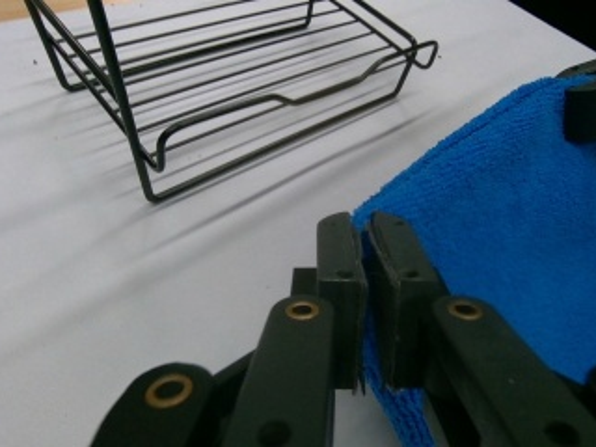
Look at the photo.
Input: Less than 300 millimeters from the camera: is that where pixel (13, 196) is?
Output: yep
Input: Next: depth of pixel (73, 228) minus depth of pixel (77, 323).
Output: About 26 millimeters.
Input: Would you say pixel (81, 224) is behind pixel (503, 62), depth-wise, from the camera's view?
Output: nope
